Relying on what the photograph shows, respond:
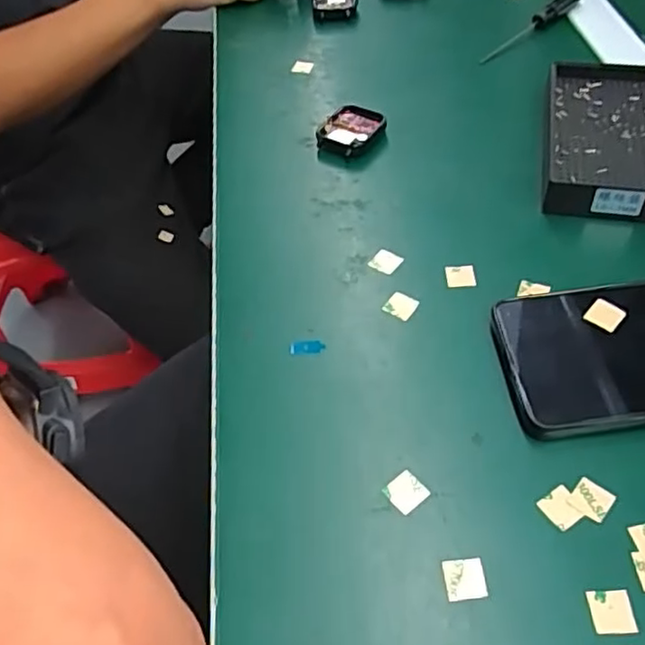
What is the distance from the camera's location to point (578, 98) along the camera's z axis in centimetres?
43.4

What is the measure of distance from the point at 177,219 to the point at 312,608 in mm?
664

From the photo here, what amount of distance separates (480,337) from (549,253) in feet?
0.26

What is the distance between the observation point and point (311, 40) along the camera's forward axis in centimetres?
54.1

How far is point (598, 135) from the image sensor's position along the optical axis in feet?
1.33

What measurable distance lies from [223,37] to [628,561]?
0.51 metres

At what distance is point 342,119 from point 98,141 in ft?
1.35

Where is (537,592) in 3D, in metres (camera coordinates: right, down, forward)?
(0.083, 0.104, 0.249)

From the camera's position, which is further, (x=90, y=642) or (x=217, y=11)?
(x=217, y=11)

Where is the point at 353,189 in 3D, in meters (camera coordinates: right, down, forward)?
(0.020, -0.085, 0.415)

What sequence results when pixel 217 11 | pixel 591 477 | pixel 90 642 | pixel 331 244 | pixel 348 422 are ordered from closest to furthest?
pixel 90 642
pixel 591 477
pixel 348 422
pixel 331 244
pixel 217 11

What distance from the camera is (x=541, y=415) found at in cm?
28.7

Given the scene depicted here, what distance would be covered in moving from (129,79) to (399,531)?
809 millimetres

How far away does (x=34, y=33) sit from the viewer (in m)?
0.61

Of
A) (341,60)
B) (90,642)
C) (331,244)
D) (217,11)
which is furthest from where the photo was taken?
(217,11)

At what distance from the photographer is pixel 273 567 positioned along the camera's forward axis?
0.26 meters

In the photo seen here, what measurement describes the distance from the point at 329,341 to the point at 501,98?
0.837 ft

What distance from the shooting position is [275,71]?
51.7cm

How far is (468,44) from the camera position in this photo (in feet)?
1.72

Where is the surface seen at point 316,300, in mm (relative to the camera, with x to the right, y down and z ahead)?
(-3, -12, 355)

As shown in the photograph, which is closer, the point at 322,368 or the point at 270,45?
the point at 322,368

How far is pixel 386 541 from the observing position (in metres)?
0.27

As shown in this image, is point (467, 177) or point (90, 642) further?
point (467, 177)
